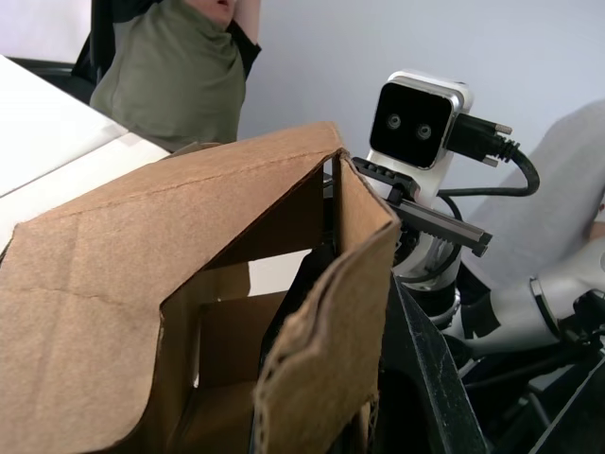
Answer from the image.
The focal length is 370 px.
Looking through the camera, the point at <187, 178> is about 0.07 m away.
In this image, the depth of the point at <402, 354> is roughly 0.07 m.
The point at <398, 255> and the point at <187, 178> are 0.17 m apart.
